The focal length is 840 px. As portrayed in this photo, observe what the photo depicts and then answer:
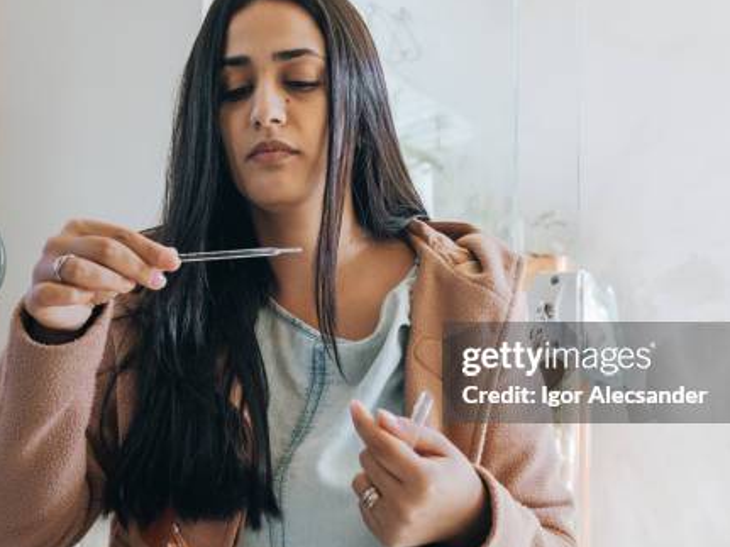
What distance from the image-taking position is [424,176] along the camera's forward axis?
1.47 m

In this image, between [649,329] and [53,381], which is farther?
[649,329]

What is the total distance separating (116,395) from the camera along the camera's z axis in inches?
29.0

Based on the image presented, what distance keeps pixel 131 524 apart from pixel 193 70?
407mm

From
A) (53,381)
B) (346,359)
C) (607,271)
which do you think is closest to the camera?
(53,381)

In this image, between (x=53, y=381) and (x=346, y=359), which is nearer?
(x=53, y=381)

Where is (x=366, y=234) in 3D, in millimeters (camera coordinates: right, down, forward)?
(2, -39, 829)

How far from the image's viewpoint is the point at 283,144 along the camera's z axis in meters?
0.72

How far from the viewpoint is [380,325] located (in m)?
0.76

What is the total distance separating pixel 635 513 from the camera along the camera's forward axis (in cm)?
147

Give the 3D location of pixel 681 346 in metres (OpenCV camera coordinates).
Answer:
(0.53, 0.12, 1.43)

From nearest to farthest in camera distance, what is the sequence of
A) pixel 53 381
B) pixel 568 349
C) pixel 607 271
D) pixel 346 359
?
pixel 53 381
pixel 346 359
pixel 568 349
pixel 607 271

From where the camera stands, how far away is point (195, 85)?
2.51ft

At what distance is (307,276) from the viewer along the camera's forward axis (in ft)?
2.63

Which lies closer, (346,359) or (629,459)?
(346,359)

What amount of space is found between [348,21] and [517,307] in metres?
0.31

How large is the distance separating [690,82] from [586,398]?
58 centimetres

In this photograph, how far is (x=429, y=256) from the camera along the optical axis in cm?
78

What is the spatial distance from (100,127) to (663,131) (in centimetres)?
98

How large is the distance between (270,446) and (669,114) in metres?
1.08

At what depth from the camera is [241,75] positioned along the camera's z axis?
76cm

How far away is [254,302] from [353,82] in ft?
0.74

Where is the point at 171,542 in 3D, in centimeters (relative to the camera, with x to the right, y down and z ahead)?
(-16, 22, 69)
